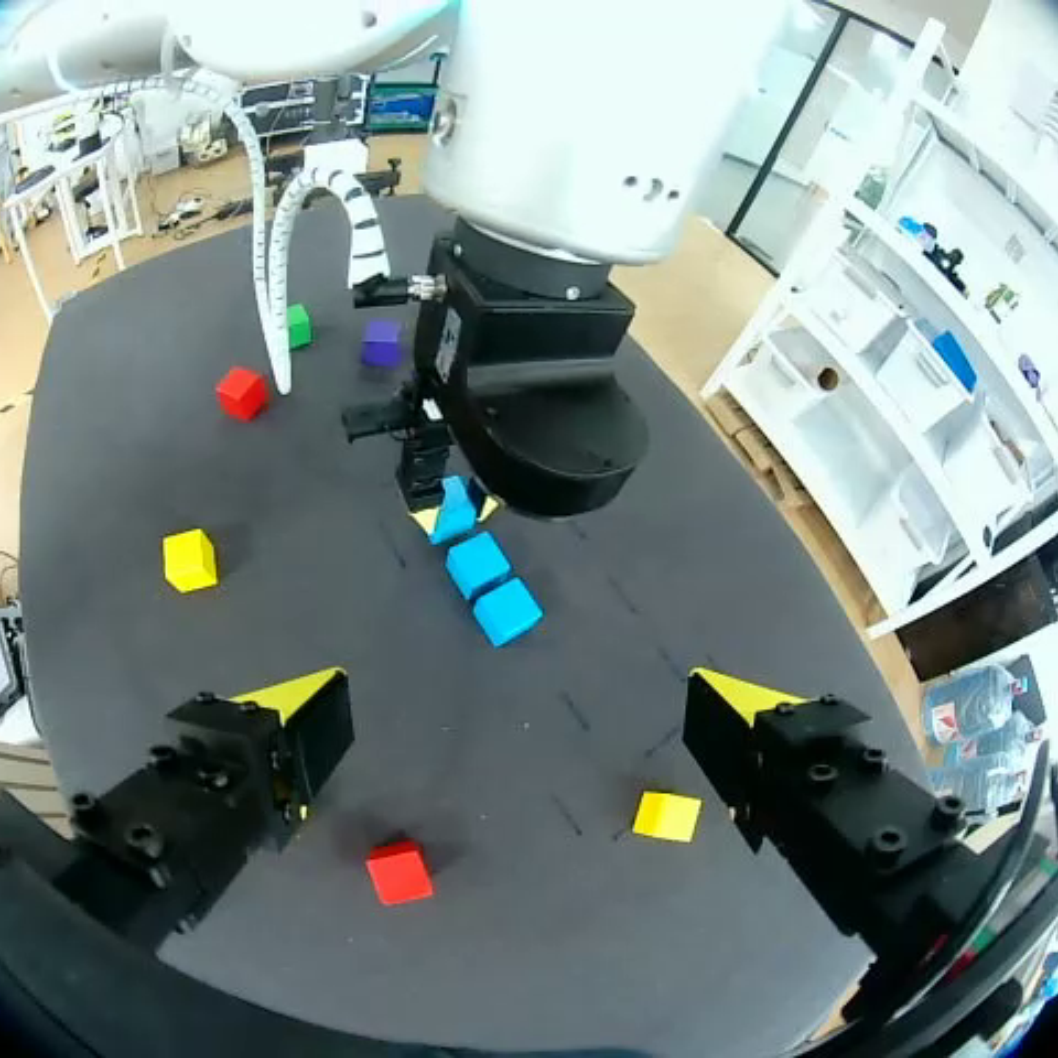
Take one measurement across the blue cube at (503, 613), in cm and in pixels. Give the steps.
Actual size: about 3.6 cm
Endpoints: (483, 627), (531, 595)
Apparent size = sqrt((531 - 483)^2 + (627 - 595)^2) = 58 px
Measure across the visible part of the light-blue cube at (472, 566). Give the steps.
Actual size: about 3.7 cm
Endpoints: (452, 579), (501, 549)
Apparent size = sqrt((501 - 452)^2 + (579 - 549)^2) = 57 px
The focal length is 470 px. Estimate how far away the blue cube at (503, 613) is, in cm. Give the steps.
Depth = focal length * actual size / apparent size = 470 * 3.6 / 58 = 29.2 cm
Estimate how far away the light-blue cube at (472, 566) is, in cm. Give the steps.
Depth = focal length * actual size / apparent size = 470 * 3.7 / 57 = 30.5 cm
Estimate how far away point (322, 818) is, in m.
0.217
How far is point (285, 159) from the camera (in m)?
1.716
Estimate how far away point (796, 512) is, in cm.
153.4
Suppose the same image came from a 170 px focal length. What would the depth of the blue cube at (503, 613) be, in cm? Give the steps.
Depth = focal length * actual size / apparent size = 170 * 3.6 / 58 = 10.6 cm
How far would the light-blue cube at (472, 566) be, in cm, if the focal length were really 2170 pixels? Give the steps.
Depth = focal length * actual size / apparent size = 2170 * 3.7 / 57 = 140.9 cm
